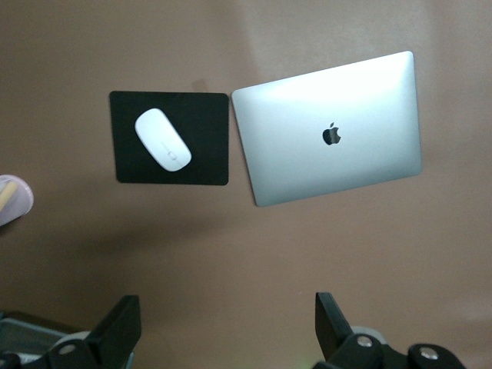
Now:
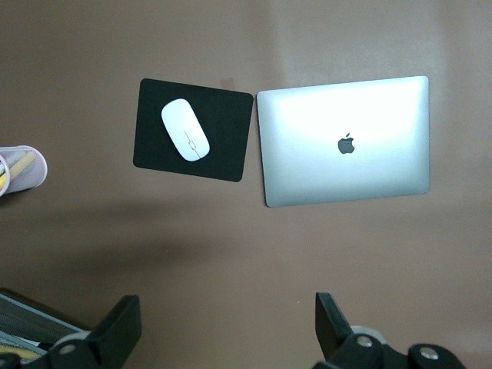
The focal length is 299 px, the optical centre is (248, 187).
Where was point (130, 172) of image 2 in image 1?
[115, 189]
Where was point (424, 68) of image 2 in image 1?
[408, 42]
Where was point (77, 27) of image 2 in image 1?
[31, 44]
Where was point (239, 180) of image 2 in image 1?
[226, 183]
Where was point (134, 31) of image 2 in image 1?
[92, 41]
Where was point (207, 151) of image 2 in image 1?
[189, 159]
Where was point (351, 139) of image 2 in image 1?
[336, 128]
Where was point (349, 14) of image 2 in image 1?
out of view
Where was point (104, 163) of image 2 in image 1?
[87, 183]
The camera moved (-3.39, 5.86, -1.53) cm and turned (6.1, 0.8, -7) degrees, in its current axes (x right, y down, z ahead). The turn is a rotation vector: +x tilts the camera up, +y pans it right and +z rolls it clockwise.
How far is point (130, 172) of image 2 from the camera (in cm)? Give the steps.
Match in image 1: (115, 189)
Lens distortion: small
Corrected for the turn = (115, 189) rotated by (-6.1, -0.8, 7) degrees = (108, 204)
Parallax in y = 204 - 172 = 32 px
Pixels from centre = 204 - 187 = 17 px
Depth = (focal length * move down - pixels from centre * move ahead) / parallax = (299 * 5.86 - 17 * (-1.53)) / 32 = (1752.14 - (-26.01)) / 32 = 1778.15 / 32 = 55.6 cm
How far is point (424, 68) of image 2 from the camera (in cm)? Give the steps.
Match in image 1: (408, 42)
Lens distortion: small
Corrected for the turn = (408, 42) rotated by (-6.1, -0.8, 7) degrees = (410, 99)
Parallax in y = 99 - 68 = 31 px
Pixels from centre = 99 - 187 = -88 px
Depth = (focal length * move down - pixels from centre * move ahead) / parallax = (299 * 5.86 - (-88) * (-1.53)) / 31 = (1752.14 - 134.64) / 31 = 1617.5 / 31 = 52.2 cm
